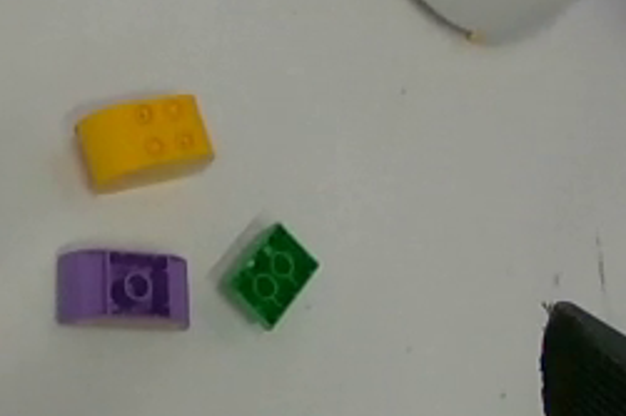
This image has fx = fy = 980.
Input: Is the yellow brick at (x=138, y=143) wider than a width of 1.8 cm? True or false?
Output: true
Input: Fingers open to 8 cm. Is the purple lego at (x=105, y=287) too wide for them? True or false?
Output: false
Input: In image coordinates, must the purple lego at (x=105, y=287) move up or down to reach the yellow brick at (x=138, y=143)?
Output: up
